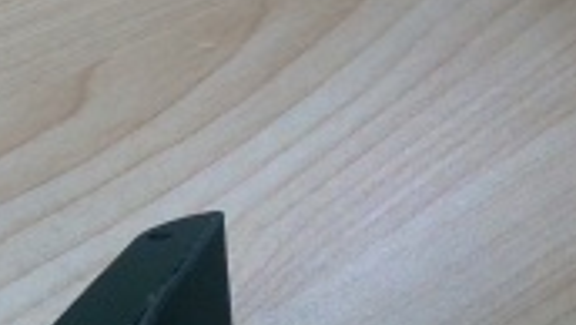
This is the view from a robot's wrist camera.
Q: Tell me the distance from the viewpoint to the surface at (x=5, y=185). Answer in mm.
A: I'd estimate 169 millimetres.
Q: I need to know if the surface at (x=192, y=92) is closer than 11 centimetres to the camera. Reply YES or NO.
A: NO
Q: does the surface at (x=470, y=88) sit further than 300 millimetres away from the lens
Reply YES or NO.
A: NO
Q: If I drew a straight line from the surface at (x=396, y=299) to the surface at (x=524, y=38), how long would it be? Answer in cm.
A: ~8.7 centimetres
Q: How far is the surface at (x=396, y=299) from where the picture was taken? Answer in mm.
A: It's about 141 millimetres away.
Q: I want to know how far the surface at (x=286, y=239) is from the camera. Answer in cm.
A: Estimated at 15.3 centimetres.
